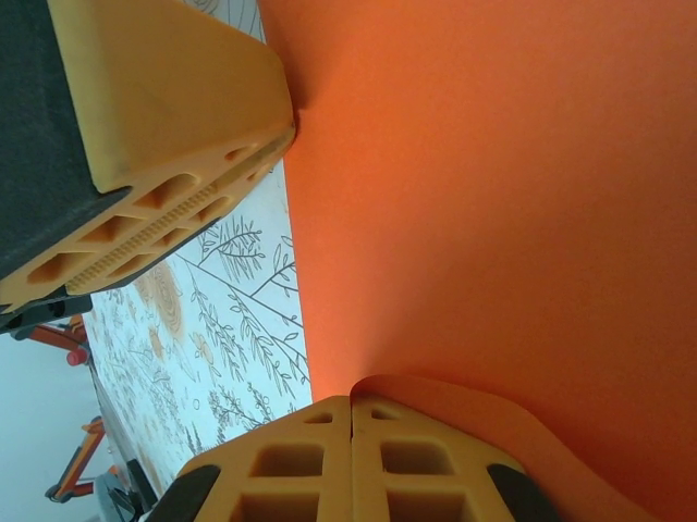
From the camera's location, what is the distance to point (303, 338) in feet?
0.369

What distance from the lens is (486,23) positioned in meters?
0.055

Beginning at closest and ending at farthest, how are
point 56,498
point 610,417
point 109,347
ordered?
point 610,417 → point 109,347 → point 56,498

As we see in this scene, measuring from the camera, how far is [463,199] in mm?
64

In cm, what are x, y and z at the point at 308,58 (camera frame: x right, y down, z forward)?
(-0.8, -3.9, 8.3)

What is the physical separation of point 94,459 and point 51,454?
6.8 cm

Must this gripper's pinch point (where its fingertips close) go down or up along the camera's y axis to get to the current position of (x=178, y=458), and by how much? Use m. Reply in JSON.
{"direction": "down", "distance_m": 0.097}

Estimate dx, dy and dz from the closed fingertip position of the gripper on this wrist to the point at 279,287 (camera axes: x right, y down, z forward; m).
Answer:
(-0.019, -0.027, 0.022)

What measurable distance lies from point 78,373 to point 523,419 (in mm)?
712

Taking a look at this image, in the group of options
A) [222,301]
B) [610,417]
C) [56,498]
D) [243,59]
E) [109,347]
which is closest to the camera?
[610,417]

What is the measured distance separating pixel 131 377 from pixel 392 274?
0.340 metres

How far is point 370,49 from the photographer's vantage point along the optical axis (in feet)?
0.232

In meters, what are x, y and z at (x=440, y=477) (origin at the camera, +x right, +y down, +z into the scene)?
(0.013, 0.031, 0.061)

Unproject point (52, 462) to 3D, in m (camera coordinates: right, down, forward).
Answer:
(-0.433, 0.296, 0.621)

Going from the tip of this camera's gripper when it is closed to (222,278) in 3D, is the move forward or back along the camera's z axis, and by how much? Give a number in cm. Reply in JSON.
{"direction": "forward", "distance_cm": 5.1}

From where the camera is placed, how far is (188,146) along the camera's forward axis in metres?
0.066

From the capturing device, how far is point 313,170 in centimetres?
9.0

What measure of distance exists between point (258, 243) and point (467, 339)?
0.068 metres

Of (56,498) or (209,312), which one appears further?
(56,498)

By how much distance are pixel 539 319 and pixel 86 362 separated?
2.324 feet

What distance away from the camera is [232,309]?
0.144 metres

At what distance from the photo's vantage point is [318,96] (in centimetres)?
8.3

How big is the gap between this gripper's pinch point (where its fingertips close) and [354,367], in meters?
0.011

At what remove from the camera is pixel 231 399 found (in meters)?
0.169

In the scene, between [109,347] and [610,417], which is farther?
[109,347]

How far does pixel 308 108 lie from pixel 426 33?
0.031m

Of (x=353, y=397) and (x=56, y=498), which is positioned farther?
(x=56, y=498)
